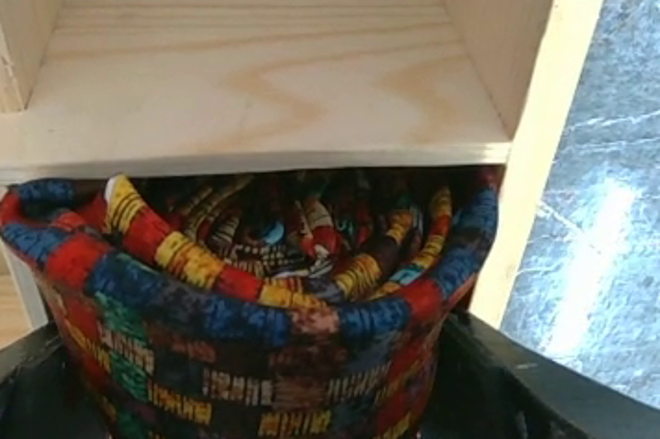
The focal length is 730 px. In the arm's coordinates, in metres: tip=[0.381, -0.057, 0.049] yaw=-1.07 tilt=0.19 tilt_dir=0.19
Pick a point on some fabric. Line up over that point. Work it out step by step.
Fabric: pixel (249, 319)
Where the gripper would land: (258, 306)
Gap right in the picture ≈ -0.002 m
Gap up in the picture ≈ 0.043 m
Picture right, in the arm's axes = (cos(yaw), sin(yaw)) = (cos(-1.07), sin(-1.07)) = (0.480, -0.877)
Picture up, in the arm's axes = (-sin(yaw), cos(yaw)) = (0.877, 0.480)
Move = gap right · picture right + gap up · picture up = -0.002 · (0.480, -0.877) + 0.043 · (0.877, 0.480) = (0.037, 0.022) m
New position = tip + move = (0.381, -0.057) + (0.037, 0.022) = (0.418, -0.035) m
Length of the move = √(0.037² + 0.022²) = 0.043 m
Lined up before the move (within 0.02 m)? 0.043 ≥ 0.02, so no
